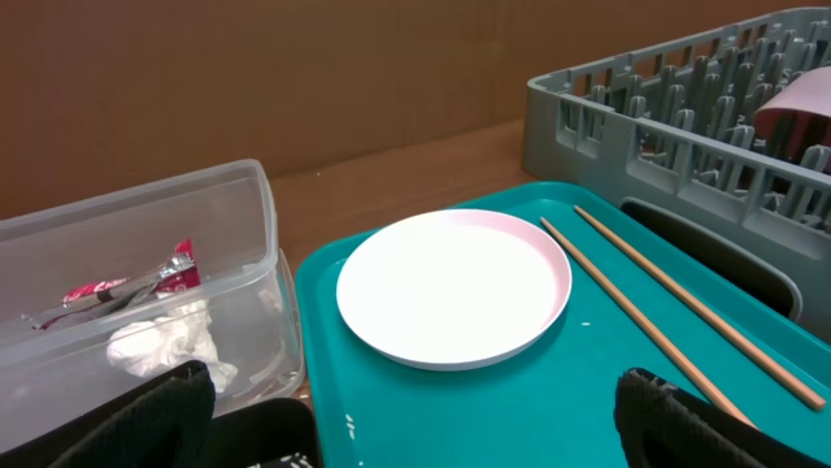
Query: I'm wondering whether the plate is less wide than 26cm. (Y/N)
Result: Y
